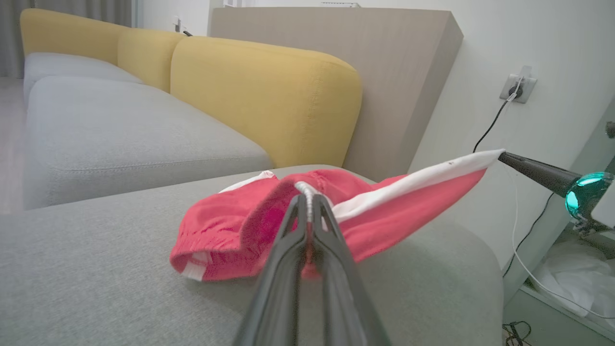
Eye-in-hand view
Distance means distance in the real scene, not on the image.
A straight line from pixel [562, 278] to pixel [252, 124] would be 45.1 inches long.
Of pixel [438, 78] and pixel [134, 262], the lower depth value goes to pixel [134, 262].
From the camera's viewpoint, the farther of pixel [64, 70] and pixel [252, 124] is pixel [64, 70].
